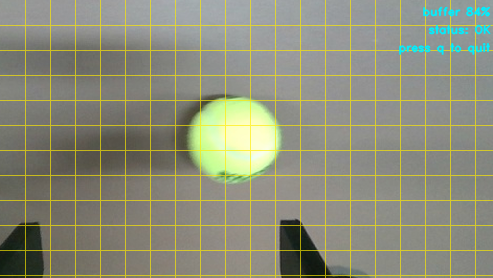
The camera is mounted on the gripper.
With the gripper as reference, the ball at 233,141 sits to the right.
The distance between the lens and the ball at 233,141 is 12 inches.
